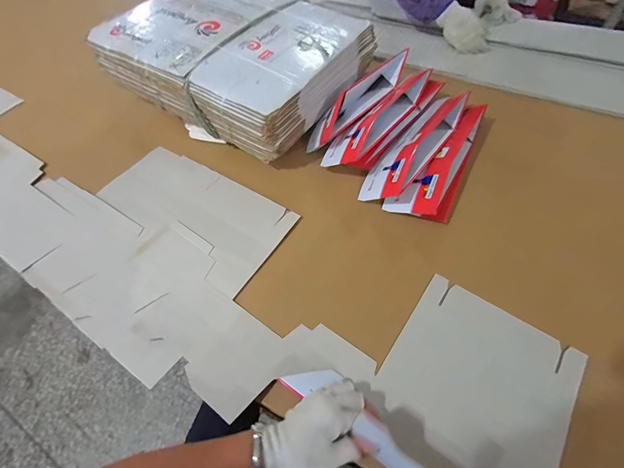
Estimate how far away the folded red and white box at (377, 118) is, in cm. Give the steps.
Opposite edges: (320, 165), (431, 73)
True span ≈ 32.3 cm
Span in pixels = √((431 − 320)² + (165 − 73)²) = 144 px
Focal length ≈ 330 px
Distance from the camera = focal length × true span / span in pixels = 330 × 32.3 / 144 = 74.0 cm
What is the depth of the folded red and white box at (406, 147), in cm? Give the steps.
Opposite edges: (460, 94), (368, 201)
True span ≈ 29.5 cm
Span in pixels = √((460 − 368)² + (201 − 94)²) = 141 px
Distance from the camera = focal length × true span / span in pixels = 330 × 29.5 / 141 = 69.0 cm
